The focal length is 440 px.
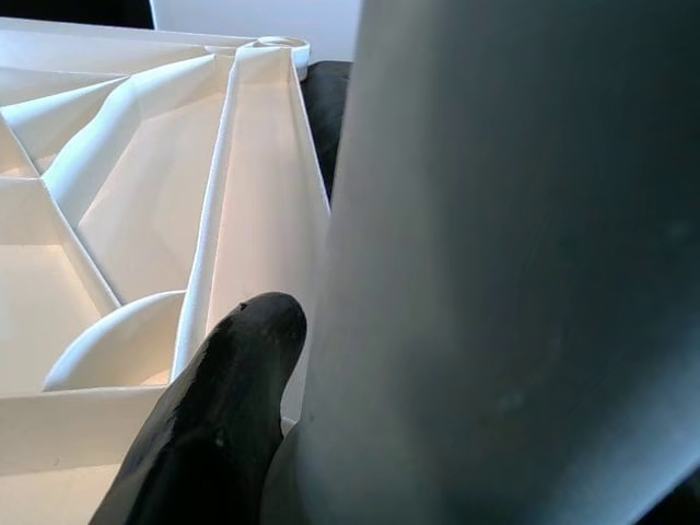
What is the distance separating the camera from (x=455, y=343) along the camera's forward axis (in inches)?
2.46

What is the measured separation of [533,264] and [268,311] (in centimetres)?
5.1

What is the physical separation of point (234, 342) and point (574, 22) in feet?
0.267

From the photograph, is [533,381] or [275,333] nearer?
[533,381]

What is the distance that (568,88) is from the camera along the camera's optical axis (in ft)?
0.241

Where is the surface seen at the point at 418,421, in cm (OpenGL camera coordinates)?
(1.0, -2.3, -6.1)

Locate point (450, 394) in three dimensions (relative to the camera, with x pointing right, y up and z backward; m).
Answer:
(0.014, -0.019, -0.060)

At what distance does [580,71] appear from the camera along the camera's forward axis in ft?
0.237

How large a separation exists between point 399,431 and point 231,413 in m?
0.024

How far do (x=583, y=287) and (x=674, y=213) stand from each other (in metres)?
0.013

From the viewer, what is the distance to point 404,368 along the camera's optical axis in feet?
0.217

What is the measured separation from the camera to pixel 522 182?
74mm

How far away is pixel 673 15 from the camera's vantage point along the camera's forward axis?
0.064 metres

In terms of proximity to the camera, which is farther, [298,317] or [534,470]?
[298,317]

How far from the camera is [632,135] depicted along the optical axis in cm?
6.3

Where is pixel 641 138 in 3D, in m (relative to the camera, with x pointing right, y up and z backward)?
(0.037, 0.015, -0.055)

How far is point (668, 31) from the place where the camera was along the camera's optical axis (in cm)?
6.4

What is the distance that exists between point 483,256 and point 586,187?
0.066 ft

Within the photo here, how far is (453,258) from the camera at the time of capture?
78 mm

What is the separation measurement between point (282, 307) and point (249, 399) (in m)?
0.028
